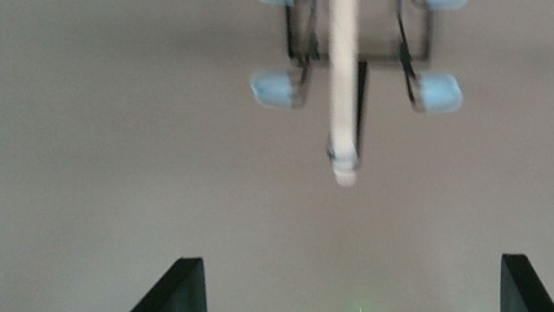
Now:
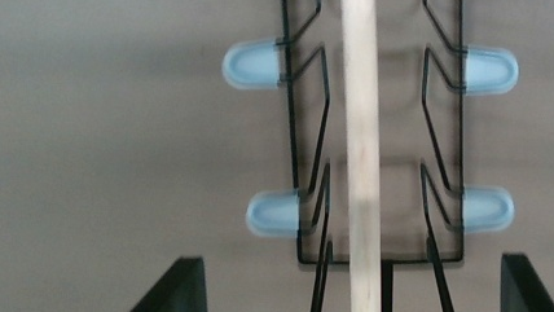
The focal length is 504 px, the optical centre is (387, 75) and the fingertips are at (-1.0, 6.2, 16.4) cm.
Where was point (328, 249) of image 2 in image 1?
[312, 45]
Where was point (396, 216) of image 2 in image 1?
[373, 23]
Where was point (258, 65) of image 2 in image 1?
out of view
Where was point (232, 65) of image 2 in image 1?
out of view
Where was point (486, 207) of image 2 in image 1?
out of view
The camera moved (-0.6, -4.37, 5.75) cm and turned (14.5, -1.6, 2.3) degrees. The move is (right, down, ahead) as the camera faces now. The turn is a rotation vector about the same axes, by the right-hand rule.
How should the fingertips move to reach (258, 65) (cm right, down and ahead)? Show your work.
Match in image 1: out of view, so can't triangulate
Depth by eye ≈ 23.4 cm
Right of the camera = (x - centre x) · depth / focal length = (258 - 387) · 23.4 / 504 = -6.0 cm
Down from the camera = (y - centre y) · depth / focal length = (65 - 75) · 23.4 / 504 = -0.5 cm
From the fingertips = (right, down, depth) - fingertips = (-6.0, -0.5, 23.4) - (-1.0, 6.2, 16.4) = (-5.0, -6.7, 7.0) cm
Is that point where the fingertips would close? no
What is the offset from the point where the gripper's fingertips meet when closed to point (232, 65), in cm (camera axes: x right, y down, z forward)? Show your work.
Match in image 1: out of view, so can't triangulate
Depth by eye ≈ 23.4 cm
Right of the camera = (x - centre x) · depth / focal length = (232 - 387) · 23.4 / 504 = -7.2 cm
Down from the camera = (y - centre y) · depth / focal length = (65 - 75) · 23.4 / 504 = -0.5 cm
From the fingertips = (right, down, depth) - fingertips = (-7.2, -0.5, 23.4) - (-1.0, 6.2, 16.4) = (-6.2, -6.7, 7.0) cm
Is that point where the fingertips would close? no
